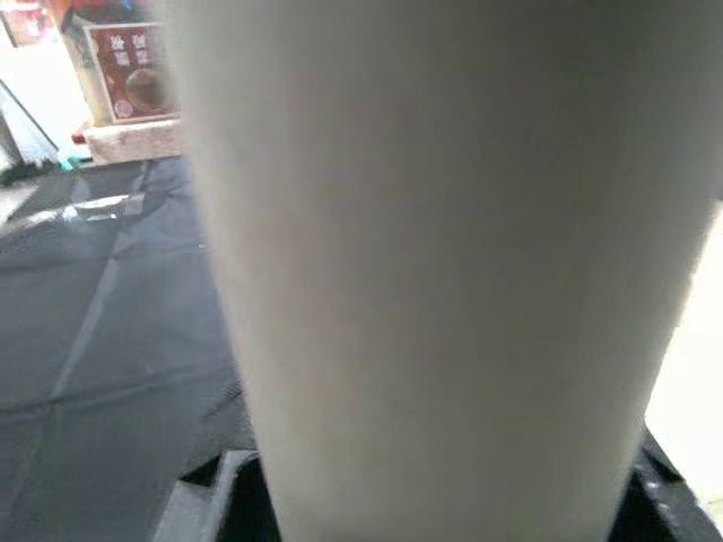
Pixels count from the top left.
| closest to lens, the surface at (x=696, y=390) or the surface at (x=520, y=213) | the surface at (x=520, y=213) |
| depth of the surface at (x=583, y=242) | 4 centimetres |
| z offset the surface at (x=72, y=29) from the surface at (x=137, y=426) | 68 centimetres |
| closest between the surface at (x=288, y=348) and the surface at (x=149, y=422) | the surface at (x=288, y=348) |
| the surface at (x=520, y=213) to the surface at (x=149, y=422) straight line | 28 centimetres |
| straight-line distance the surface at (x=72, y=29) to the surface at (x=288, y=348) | 119 centimetres |
